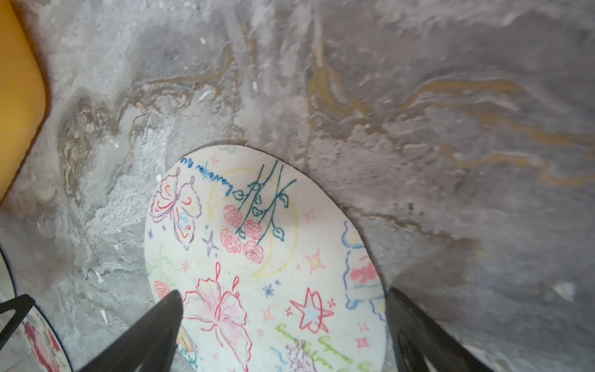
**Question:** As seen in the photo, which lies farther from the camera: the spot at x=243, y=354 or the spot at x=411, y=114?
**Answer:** The spot at x=243, y=354, by depth.

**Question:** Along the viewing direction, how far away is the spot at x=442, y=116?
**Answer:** The camera is 2.9 in from the spot at x=442, y=116.

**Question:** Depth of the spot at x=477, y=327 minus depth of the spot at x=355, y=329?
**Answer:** My estimate is -0.9 in.

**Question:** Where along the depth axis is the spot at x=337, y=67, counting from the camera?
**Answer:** Around 3.3 in.

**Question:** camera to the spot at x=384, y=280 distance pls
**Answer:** 3.8 in or so.

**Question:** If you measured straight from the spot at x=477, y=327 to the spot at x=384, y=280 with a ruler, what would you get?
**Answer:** Around 1.5 in.

